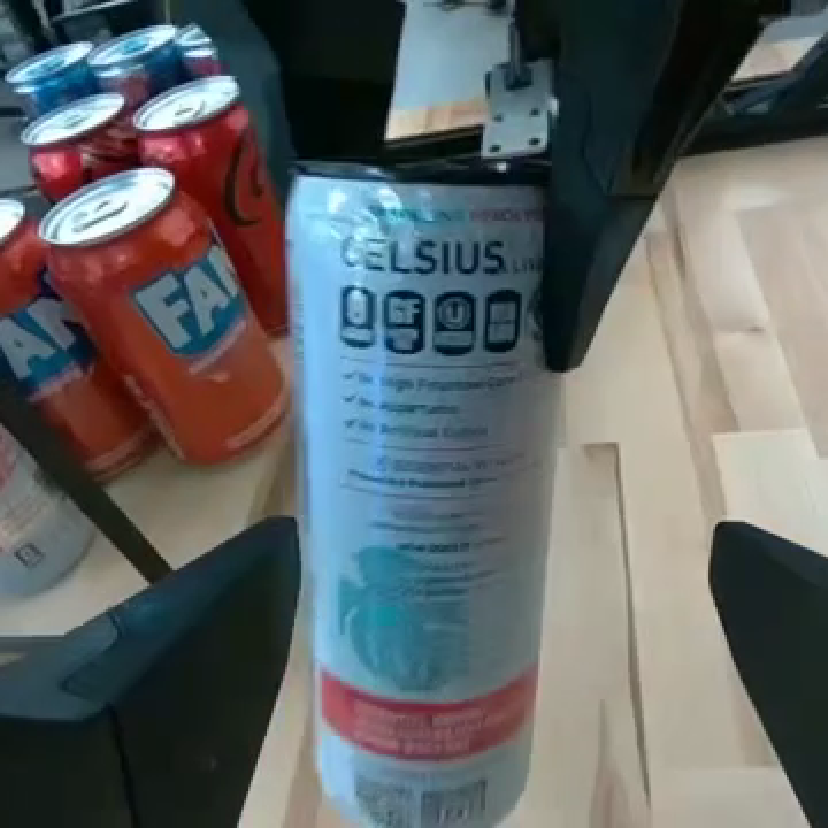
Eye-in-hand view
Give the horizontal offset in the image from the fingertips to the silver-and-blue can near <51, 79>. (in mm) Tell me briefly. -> Close to 226 millimeters to the left.
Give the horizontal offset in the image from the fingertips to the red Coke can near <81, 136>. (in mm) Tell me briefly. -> Close to 184 millimeters to the left.
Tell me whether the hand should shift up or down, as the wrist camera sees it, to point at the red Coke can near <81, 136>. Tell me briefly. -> Up, in the image.
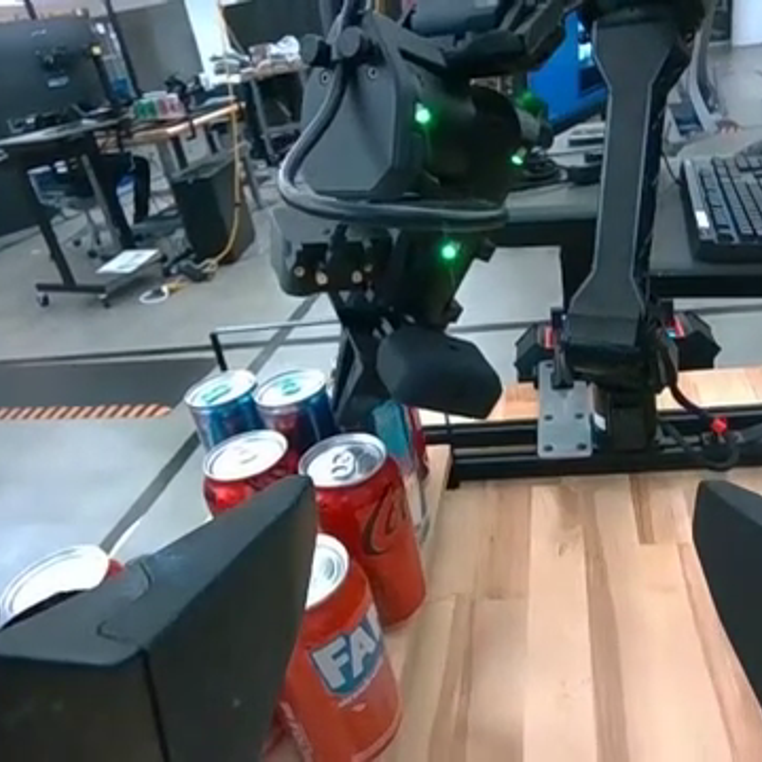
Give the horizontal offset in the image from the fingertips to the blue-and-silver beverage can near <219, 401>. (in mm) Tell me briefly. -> Close to 172 millimeters to the left.
